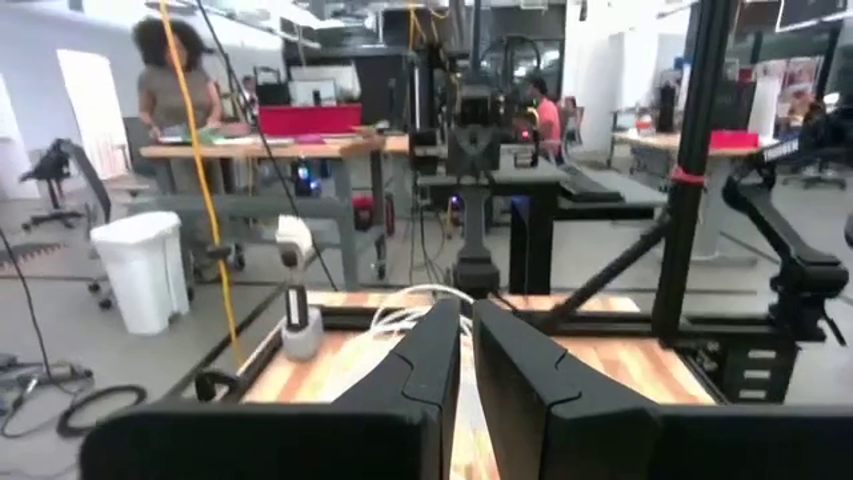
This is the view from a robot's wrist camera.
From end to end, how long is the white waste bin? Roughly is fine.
Around 0.7 meters, longest side.

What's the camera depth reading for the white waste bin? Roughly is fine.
Roughly 2.4 meters from the viewpoint.

